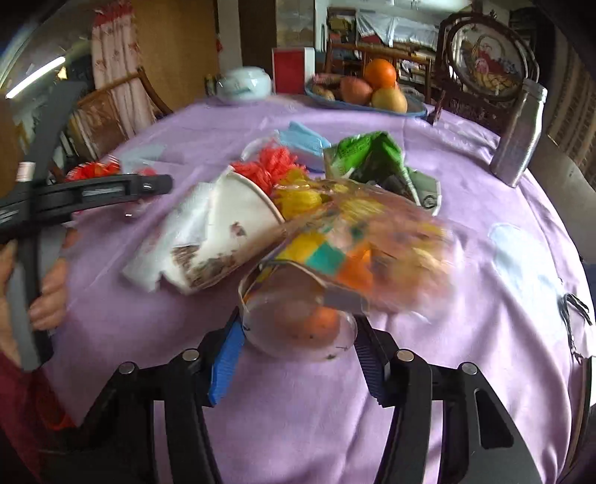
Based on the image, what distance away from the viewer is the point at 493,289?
147mm

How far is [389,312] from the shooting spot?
5.59 inches

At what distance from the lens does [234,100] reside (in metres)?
0.44

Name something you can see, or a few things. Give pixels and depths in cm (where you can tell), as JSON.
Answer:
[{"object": "white paper cup", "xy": [227, 231], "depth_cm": 14.1}, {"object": "clear plastic wrapper", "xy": [358, 253]}, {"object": "green packet", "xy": [373, 156], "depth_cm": 15.3}]

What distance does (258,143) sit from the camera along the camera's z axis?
27.1 cm

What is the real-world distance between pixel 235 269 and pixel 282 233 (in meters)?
0.04

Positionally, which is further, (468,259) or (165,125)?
(165,125)

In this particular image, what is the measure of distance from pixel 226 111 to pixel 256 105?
0.07 metres

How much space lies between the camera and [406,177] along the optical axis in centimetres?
14.3

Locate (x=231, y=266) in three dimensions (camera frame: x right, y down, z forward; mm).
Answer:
(-44, 8, 144)

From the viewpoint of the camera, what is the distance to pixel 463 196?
0.755 feet

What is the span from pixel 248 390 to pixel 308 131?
0.25m

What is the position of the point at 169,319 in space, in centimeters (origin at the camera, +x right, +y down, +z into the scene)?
(-9.0, 4.5, 13.6)

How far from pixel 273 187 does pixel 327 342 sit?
0.14 m

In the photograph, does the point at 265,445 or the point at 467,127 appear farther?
the point at 467,127

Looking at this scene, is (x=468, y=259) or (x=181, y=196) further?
(x=181, y=196)

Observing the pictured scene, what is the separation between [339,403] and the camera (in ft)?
0.35

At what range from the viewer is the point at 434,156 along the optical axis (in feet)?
0.97
